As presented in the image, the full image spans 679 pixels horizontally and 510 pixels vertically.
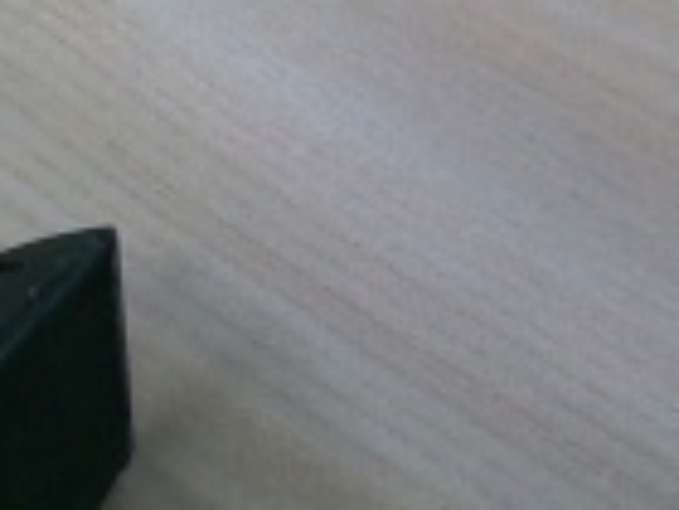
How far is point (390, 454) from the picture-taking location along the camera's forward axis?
103mm

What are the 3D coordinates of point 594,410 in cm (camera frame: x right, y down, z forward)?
(2.5, 1.5, 10.2)

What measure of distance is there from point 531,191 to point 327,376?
0.03 meters

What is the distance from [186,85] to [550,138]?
4.2cm

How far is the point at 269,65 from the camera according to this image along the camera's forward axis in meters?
0.12

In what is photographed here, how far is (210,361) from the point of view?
0.359ft

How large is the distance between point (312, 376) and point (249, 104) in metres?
0.03

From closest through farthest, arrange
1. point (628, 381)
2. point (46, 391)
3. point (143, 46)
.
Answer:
1. point (46, 391)
2. point (628, 381)
3. point (143, 46)

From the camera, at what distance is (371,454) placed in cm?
10.4

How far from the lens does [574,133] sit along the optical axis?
0.380 feet

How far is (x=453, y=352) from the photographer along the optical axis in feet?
0.35

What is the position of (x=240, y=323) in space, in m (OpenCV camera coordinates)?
(-0.010, 0.007, 0.111)

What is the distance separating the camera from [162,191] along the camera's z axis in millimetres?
118

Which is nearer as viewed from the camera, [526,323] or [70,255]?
[70,255]

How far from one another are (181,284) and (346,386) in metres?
0.02

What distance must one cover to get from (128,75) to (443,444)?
0.186 ft

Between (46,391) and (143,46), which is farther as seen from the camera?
(143,46)

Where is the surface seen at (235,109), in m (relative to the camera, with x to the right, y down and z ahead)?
(-0.011, -0.017, 0.122)

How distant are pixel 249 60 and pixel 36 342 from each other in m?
0.06

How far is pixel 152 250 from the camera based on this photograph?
0.12m

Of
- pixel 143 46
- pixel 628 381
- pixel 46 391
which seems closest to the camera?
pixel 46 391

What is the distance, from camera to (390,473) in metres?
0.10

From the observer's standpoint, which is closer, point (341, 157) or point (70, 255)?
point (70, 255)
